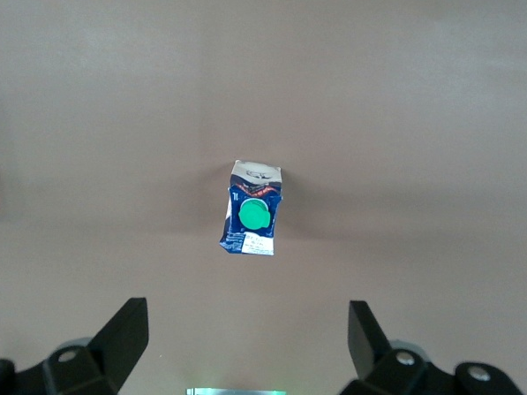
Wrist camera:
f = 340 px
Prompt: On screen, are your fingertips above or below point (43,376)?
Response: above

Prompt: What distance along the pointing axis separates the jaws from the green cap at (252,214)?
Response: 0.219 meters

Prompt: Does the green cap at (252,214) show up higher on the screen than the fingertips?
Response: yes

